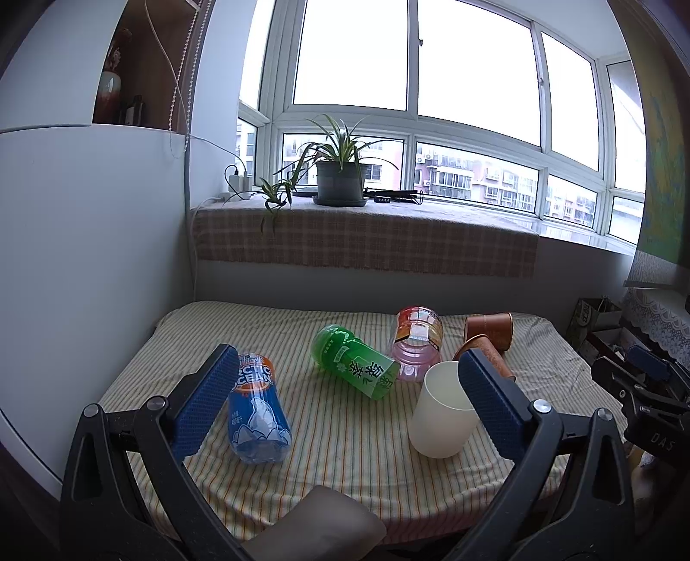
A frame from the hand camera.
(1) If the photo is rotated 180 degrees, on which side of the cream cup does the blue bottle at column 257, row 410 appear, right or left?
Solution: right
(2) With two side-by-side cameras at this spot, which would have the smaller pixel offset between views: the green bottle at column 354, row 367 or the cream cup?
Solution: the green bottle
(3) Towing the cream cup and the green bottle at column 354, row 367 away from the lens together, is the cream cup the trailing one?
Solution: yes
